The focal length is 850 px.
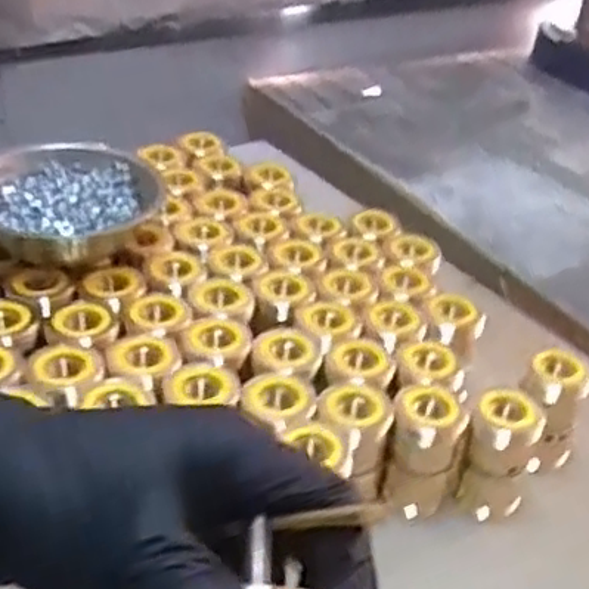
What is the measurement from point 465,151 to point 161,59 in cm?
36.8

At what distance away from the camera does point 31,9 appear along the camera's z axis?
908 millimetres

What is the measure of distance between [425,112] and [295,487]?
87.6cm

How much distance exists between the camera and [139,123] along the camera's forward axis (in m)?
1.094

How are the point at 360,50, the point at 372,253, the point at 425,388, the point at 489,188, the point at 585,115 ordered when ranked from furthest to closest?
the point at 360,50
the point at 585,115
the point at 489,188
the point at 372,253
the point at 425,388

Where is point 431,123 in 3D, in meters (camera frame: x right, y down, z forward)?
(0.166, -0.206, 1.030)

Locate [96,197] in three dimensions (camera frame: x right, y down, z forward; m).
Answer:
(-0.132, -0.065, 0.589)

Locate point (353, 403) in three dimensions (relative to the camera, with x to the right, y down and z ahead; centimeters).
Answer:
(3.3, 6.0, 46.5)

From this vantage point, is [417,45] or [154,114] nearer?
[154,114]

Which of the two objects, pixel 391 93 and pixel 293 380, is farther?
pixel 391 93

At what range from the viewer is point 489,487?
50.0 cm

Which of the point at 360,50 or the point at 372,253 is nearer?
the point at 372,253

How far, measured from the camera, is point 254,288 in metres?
0.557

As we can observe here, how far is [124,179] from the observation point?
605 millimetres

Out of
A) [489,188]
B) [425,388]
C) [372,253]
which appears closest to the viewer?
[425,388]

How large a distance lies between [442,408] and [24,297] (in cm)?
25.9

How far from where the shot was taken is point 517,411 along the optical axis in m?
0.472

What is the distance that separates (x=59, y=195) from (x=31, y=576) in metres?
0.385

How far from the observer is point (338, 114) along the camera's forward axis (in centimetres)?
107.5

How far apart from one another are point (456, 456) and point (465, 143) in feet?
1.944

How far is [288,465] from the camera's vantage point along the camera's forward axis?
0.246 meters

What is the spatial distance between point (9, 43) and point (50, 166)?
36.9 centimetres

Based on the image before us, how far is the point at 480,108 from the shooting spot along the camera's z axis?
3.565ft
